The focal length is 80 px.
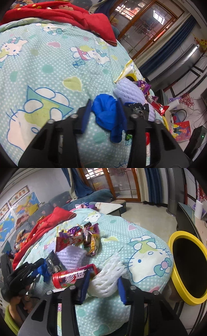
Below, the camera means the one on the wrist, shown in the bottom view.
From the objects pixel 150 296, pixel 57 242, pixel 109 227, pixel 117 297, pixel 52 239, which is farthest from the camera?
pixel 52 239

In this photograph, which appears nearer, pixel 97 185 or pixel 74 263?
pixel 74 263

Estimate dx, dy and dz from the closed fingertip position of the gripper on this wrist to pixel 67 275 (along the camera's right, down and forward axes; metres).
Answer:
(-0.065, 0.004, 0.001)

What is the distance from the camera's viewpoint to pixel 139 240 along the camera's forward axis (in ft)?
0.540

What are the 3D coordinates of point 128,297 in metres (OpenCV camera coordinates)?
(0.024, 0.043, 0.065)

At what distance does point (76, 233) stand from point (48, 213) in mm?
2618

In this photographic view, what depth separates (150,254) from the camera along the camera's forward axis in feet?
0.422

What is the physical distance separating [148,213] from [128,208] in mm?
489

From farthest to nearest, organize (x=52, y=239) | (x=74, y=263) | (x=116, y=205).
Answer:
(x=116, y=205) → (x=52, y=239) → (x=74, y=263)

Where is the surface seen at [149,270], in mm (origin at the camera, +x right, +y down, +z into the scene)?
(80, 30, 116)

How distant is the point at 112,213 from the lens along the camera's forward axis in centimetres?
67.9

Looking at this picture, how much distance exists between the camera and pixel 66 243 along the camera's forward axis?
0.487 ft

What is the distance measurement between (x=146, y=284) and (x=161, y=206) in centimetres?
209.7

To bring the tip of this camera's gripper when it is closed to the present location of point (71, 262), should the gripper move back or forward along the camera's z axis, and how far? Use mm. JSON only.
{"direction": "forward", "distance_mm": 24}

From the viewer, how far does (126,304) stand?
0.207 ft

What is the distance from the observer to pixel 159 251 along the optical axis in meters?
0.130

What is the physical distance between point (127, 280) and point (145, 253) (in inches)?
2.85

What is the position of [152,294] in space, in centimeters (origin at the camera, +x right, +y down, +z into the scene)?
(5.2, 4.3, 6.3)

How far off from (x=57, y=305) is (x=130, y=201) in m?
2.345

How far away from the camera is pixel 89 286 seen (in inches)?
4.15

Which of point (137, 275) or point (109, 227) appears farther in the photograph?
point (109, 227)

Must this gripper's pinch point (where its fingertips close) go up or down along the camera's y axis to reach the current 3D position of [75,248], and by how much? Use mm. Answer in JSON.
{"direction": "up", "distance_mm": 47}

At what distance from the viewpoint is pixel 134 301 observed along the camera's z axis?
5.6cm

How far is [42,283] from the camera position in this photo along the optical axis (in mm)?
170

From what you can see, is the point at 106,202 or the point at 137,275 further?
the point at 106,202

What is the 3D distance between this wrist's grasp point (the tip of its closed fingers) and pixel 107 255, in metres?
0.049

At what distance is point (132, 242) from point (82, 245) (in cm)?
13.2
